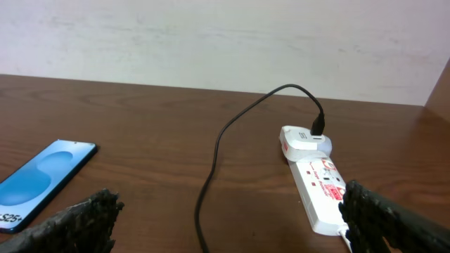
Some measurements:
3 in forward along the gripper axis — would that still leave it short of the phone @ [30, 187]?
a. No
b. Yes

b

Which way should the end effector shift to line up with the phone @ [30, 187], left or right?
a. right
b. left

b

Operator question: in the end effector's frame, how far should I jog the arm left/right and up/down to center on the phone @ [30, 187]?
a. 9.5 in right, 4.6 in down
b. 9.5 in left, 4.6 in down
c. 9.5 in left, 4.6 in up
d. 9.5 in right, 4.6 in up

b

